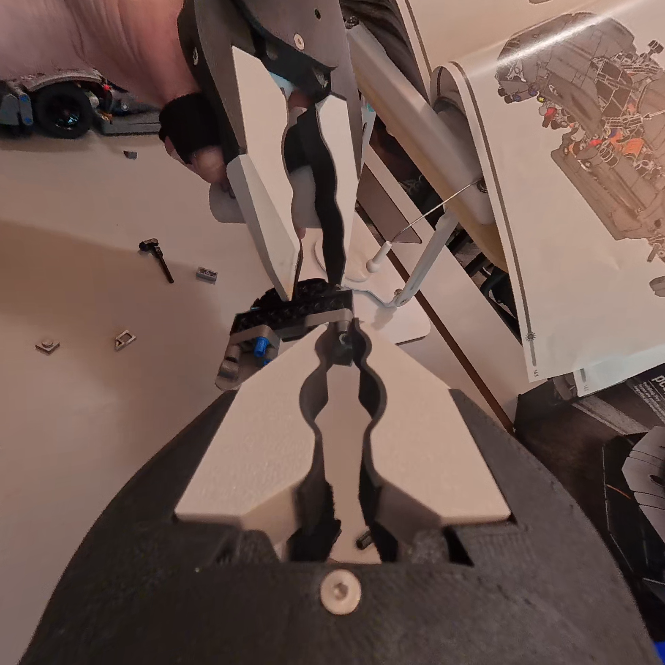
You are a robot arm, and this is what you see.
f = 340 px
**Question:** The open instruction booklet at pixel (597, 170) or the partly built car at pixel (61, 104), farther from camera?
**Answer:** The partly built car.

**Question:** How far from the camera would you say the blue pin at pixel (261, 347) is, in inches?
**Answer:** About 6.4 inches.

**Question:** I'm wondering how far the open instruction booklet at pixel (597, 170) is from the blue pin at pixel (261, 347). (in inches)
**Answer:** About 8.6 inches.

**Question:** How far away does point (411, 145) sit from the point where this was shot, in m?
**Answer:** About 0.275 metres.

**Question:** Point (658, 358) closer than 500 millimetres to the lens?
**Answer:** Yes.

